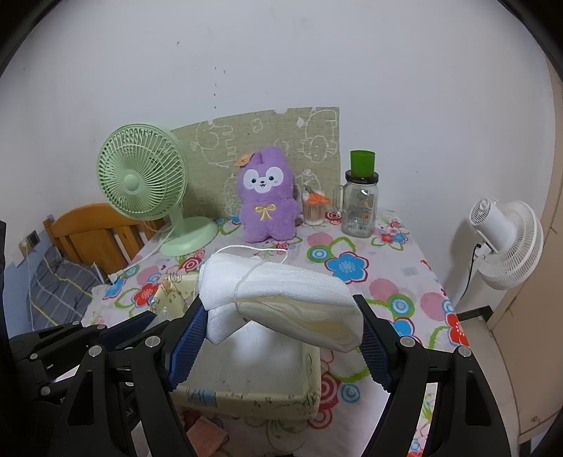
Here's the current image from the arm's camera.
Depth comparison of the purple plush toy and the green fan: the farther is the purple plush toy.
In reality, the purple plush toy is 5 inches wide.
